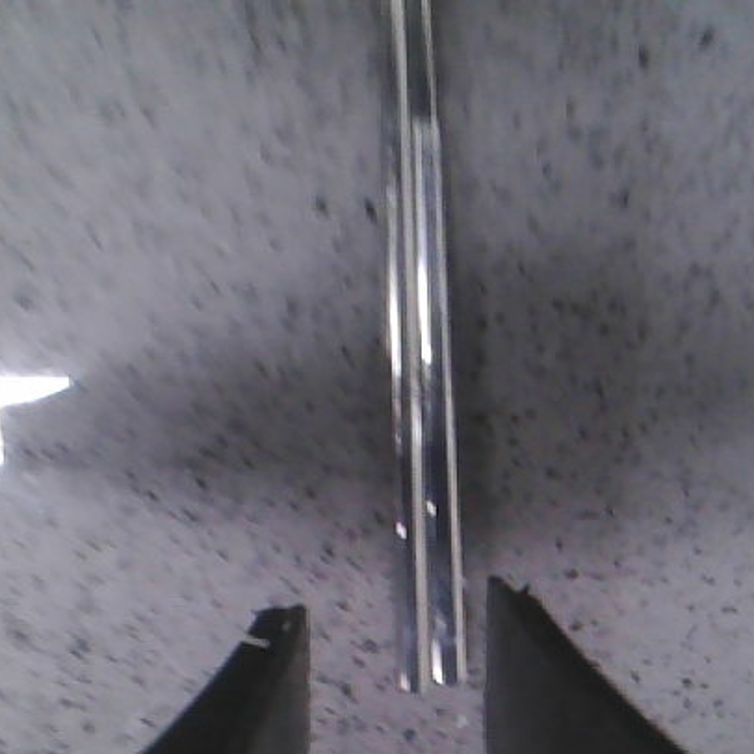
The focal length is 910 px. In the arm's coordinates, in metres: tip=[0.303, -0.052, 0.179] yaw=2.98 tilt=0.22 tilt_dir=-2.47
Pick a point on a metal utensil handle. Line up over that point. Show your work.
Metal utensil handle: pixel (431, 621)
Going straight down, the gripper lands at: (355, 518)
Error right in the picture ≈ 0.016 m
Error up in the picture ≈ -0.024 m
Picture right, in the arm's axes = (cos(yaw), sin(yaw)) = (cos(2.98), sin(2.98)) = (-0.987, 0.161)
Picture up, in the arm's axes = (-sin(yaw), cos(yaw)) = (-0.161, -0.987)
Move = error right × picture right + error up × picture up = 0.016 × (-0.987, 0.161) + (-0.024) × (-0.161, -0.987) = (-0.012, 0.026) m
New position = tip + move = (0.303, -0.052) + (-0.012, 0.026) = (0.291, -0.026) m
Length of the move = √((-0.012)² + 0.026²) = 0.029 m
Already lined up (within 0.02 m)? 0.029 ≥ 0.02, so no
